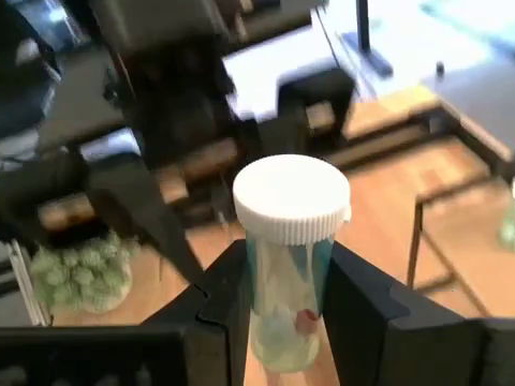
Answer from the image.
the white cap @ <292, 189> aperture needed:
26 mm.
the white cap @ <292, 189> z-depth:
82 mm.
